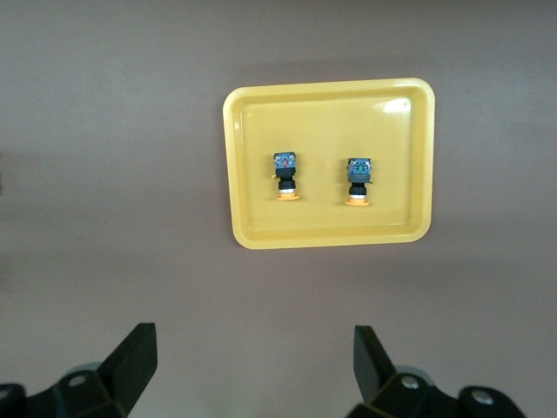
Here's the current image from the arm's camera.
- What's the spatial distance between the spot at (45,216) and the spot at (297,291)? Use inches. Format: JSON
- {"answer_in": 18.5}
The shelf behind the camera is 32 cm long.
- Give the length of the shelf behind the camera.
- 32 cm.
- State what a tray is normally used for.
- Holding or carrying things.
- Calculate the distance from the spot at (332,194) to the spot at (33,142). Use inches. Format: JSON
- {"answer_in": 20.4}
- In the actual world, the spot at (206,159) is how far from the yellow tray seen at (253,227)? Use inches. Format: JSON
- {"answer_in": 5.6}
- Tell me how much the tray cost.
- I can't tell the tray's price from a photo.
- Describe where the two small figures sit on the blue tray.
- The tray is yellow, not blue; they're near its middle.
